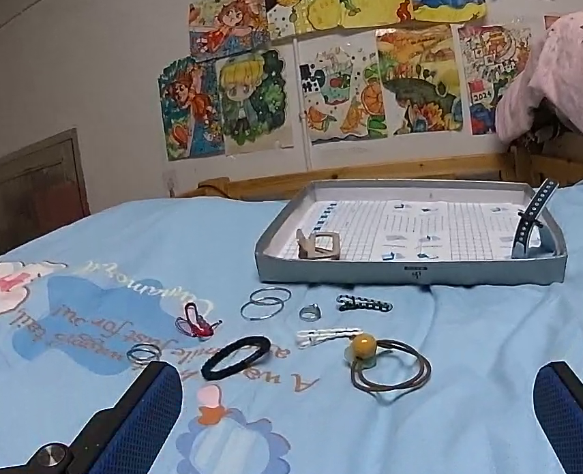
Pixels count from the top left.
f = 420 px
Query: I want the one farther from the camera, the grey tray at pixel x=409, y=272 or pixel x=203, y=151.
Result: pixel x=203, y=151
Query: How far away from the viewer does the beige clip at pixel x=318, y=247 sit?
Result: 49.6 cm
